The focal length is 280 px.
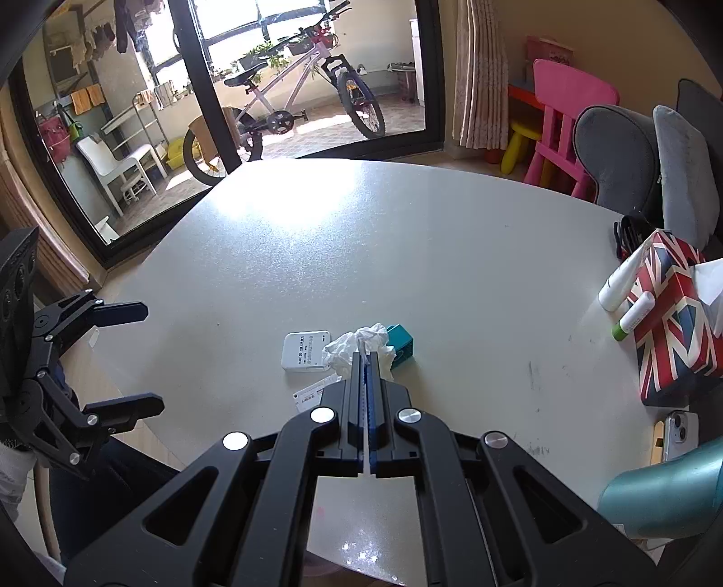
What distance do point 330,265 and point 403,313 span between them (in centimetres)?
10.8

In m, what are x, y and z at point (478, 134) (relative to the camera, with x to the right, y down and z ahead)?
(0.549, -0.746, 1.072)

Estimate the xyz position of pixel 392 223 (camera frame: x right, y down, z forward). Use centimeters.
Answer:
(3.9, -9.1, 35.5)

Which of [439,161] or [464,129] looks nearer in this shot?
[464,129]

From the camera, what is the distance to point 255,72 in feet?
3.572

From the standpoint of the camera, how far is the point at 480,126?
1.036 m

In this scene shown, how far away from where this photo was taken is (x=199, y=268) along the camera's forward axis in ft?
1.203

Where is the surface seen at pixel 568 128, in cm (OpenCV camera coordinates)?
(72.3, -57.5, 64.2)

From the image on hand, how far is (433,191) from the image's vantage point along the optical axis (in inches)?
15.34

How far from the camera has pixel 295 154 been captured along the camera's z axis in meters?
1.589

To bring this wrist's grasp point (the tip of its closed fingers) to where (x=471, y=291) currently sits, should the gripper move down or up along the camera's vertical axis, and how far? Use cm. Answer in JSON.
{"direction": "up", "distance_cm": 3.8}

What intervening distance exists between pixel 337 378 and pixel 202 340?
17.6 centimetres

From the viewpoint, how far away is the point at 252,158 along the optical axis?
55.02 inches

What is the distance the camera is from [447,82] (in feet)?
3.441

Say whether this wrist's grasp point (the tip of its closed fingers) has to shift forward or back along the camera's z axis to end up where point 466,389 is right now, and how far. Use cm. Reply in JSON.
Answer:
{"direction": "forward", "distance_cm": 8.5}

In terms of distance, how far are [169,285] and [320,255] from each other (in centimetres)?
25.0

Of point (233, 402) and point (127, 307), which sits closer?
point (127, 307)

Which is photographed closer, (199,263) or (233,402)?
(233,402)

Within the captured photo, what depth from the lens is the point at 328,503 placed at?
6.75 inches

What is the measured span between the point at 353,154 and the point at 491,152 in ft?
2.412

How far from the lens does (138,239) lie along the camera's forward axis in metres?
1.238

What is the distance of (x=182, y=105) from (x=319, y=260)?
2984 millimetres

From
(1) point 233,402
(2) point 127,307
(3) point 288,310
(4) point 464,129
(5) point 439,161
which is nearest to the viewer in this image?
(2) point 127,307

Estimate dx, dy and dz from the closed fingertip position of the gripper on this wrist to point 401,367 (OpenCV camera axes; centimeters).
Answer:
(3.3, 2.9, 10.8)

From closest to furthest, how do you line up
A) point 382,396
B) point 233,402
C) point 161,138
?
1. point 382,396
2. point 233,402
3. point 161,138

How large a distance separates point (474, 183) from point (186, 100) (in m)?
3.003

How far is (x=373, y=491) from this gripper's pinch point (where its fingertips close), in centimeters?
12.5
